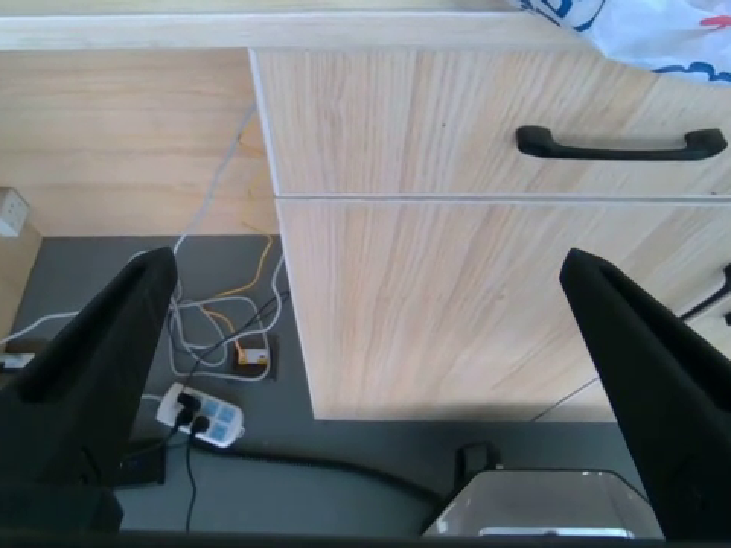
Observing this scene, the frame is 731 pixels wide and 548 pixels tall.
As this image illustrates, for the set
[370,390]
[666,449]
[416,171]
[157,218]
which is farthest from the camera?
[157,218]

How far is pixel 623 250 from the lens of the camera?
0.456 meters

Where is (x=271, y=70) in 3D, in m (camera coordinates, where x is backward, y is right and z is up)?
(-0.276, -0.052, 0.111)

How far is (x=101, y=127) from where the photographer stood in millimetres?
882

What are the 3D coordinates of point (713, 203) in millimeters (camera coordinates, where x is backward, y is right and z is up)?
(-400, 264, 54)

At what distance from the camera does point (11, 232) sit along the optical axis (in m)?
1.019

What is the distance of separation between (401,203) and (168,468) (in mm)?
825

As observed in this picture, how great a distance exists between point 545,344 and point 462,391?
0.713 ft

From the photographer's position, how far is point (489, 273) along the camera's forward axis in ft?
1.597

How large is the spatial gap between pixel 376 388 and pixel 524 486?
0.940ft

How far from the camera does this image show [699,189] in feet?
1.266

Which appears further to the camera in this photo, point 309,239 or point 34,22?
point 309,239

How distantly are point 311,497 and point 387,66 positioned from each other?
879 millimetres

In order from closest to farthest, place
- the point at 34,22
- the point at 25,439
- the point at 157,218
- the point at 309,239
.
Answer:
the point at 25,439, the point at 34,22, the point at 309,239, the point at 157,218

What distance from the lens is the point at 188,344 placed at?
104.9 centimetres

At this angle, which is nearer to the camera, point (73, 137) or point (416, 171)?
point (416, 171)

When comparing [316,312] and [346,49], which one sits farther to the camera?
[316,312]

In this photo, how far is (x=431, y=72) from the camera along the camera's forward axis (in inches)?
11.20

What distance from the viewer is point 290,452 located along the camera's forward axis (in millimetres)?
987

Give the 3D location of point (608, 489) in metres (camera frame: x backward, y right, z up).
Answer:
(-0.877, 0.412, -0.368)

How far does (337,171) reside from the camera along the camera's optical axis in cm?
35.4

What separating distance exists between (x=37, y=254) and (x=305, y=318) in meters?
0.888

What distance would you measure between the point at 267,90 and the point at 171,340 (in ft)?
2.921
